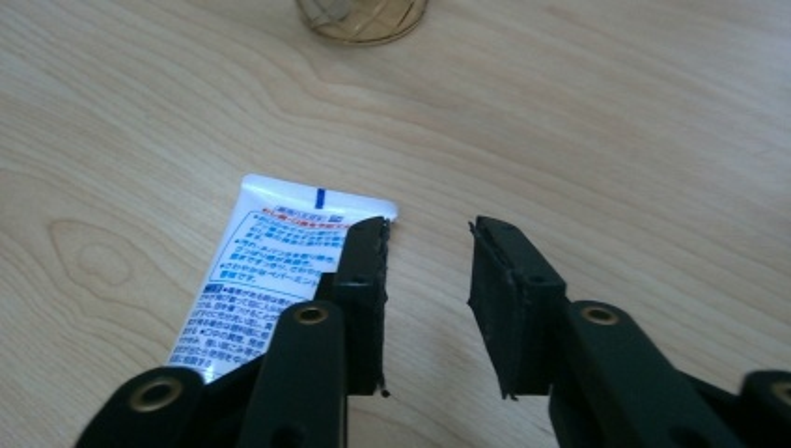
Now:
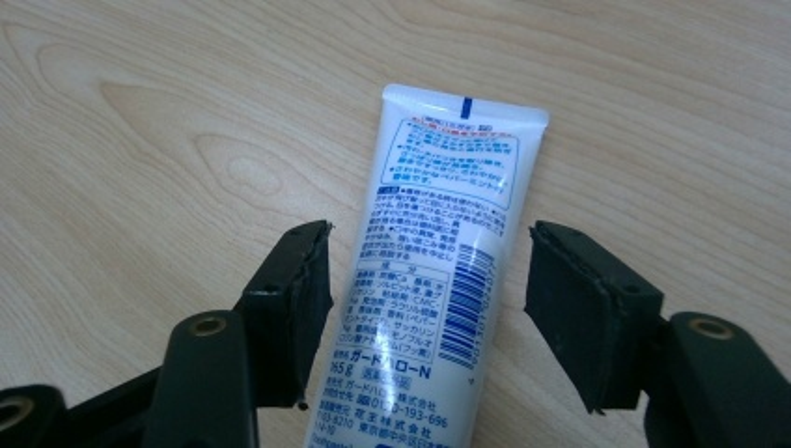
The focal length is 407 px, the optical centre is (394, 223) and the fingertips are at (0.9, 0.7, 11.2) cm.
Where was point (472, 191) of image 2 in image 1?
[294, 290]
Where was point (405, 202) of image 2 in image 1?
[224, 302]
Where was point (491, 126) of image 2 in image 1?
[343, 216]
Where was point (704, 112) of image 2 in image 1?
[549, 203]
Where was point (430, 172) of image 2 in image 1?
[257, 270]
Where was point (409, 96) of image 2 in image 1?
[265, 186]
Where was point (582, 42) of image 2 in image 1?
[444, 133]
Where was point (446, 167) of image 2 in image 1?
[278, 263]
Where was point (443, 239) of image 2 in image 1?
[250, 344]
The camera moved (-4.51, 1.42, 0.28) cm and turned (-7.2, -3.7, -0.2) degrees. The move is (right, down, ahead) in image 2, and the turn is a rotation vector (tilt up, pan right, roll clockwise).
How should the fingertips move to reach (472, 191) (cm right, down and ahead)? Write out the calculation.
Same point in image 1: (294, 290)
Lens distortion: small
Corrected for the turn = (294, 290) rotated by (7.2, 3.7, 0.2) degrees = (322, 237)
Shift in x = 322 − 472 = -150 px
Pixels from centre = 322 − 394 = -72 px
Depth = (focal length × move right − pixels from centre × move ahead) / shift = (407 × (-4.51) − (-72) × 0.28) / (-150) = (-1835.57 − (-20.16)) / (-150) = -1815.41 / (-150) = 12.1 cm
Right of the camera = (x − centre x) × depth / focal length = (472 − 394) × 12.1 / 407 = 2.3 cm
Down from the camera = (y − centre y) × depth / focal length = (191 − 223) × 12.1 / 407 = -1.0 cm
From the fingertips = (right, down, depth) − fingertips = (2.3, -1.0, 12.1) − (0.9, 0.7, 11.2) = (1.4, -1.7, 0.9) cm
Between the fingers? maybe
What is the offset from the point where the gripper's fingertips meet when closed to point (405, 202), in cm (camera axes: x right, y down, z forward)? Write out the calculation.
Same point in image 1: (224, 302)
Lens distortion: small
Corrected for the turn = (224, 302) rotated by (7.2, 3.7, 0.2) degrees = (256, 248)
Shift in x = 256 − 405 = -149 px
Pixels from centre = 256 − 394 = -138 px
Depth = (focal length × move right − pixels from centre × move ahead) / shift = (407 × (-4.51) − (-138) × 0.28) / (-149) = (-1835.57 − (-38.64)) / (-149) = -1796.93 / (-149) = 12.1 cm
Right of the camera = (x − centre x) × depth / focal length = (405 − 394) × 12.1 / 407 = 0.3 cm
Down from the camera = (y − centre y) × depth / focal length = (202 − 223) × 12.1 / 407 = -0.6 cm
From the fingertips = (right, down, depth) − fingertips = (0.3, -0.6, 12.1) − (0.9, 0.7, 11.2) = (-0.6, -1.3, 0.9) cm
Between the fingers? maybe
